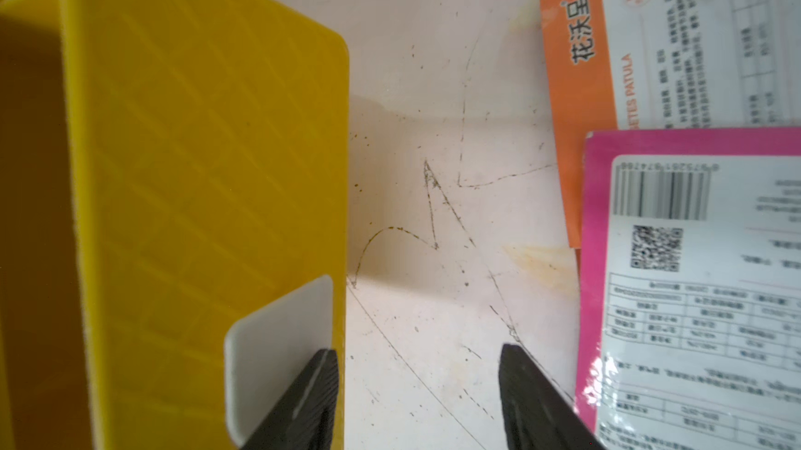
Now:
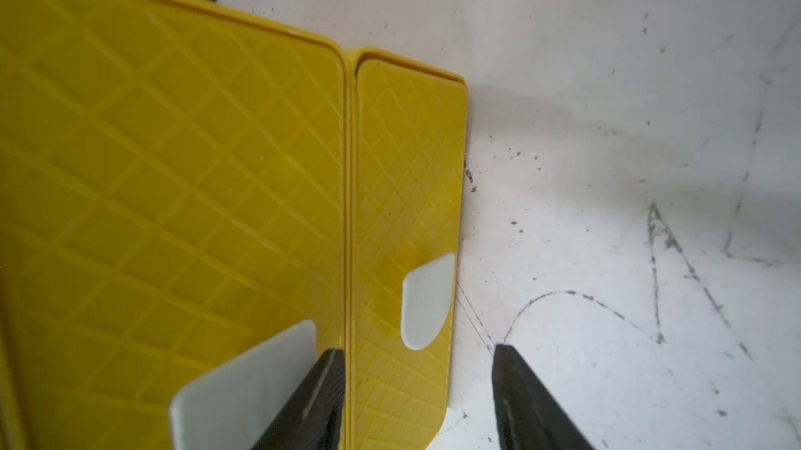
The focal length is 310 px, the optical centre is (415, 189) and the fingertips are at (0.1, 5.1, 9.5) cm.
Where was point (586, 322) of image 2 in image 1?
[400, 246]
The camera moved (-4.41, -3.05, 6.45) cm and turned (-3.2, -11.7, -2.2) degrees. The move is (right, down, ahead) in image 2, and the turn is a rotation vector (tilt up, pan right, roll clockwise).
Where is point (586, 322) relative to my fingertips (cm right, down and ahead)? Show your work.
In image 1: (400, 246)
Lens distortion: small
Without the rotation = (400, 246) rotated by (3.2, 11.7, 2.2) degrees = (462, 229)
Disparity in x = 462 - 586 = -124 px
Pixels from centre = 462 - 415 = 47 px
Depth = (focal length * move right - pixels from centre * move ahead) / disparity = (310 * (-4.41) - 47 * 6.45) / (-124) = (-1367.1 - 303.15) / (-124) = -1670.25 / (-124) = 13.5 cm
Right of the camera: about 7.5 cm
Down from the camera: about 5.4 cm
Offset = (right, down, depth) - fingertips = (7.5, 5.4, 13.5) - (0.1, 5.1, 9.5) = (7.4, 0.3, 4.0) cm
Is that point where the fingertips would close? no
